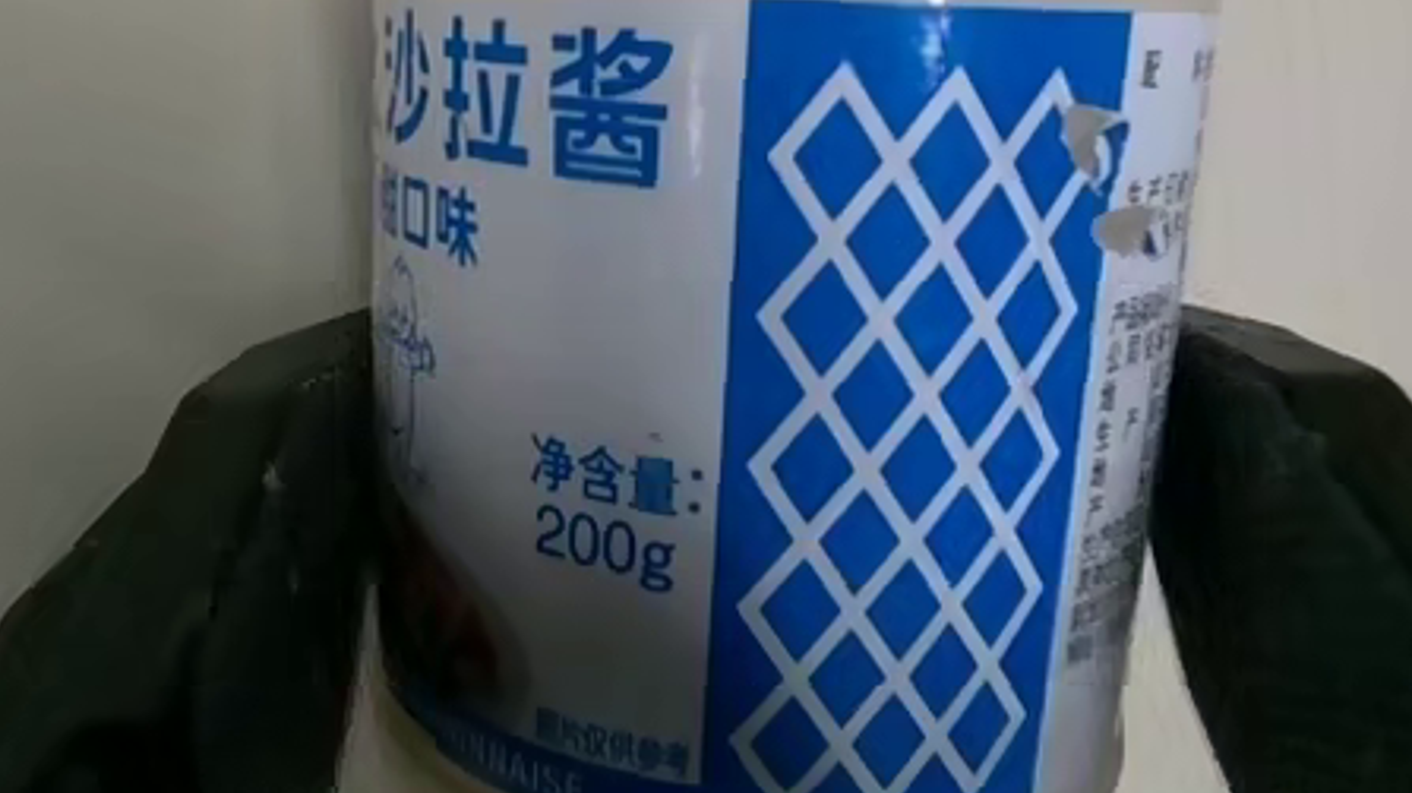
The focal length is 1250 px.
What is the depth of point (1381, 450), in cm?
7.0
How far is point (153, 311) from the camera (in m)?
0.090
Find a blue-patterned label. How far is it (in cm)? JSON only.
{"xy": [775, 301], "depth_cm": 6.4}
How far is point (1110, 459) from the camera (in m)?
0.074
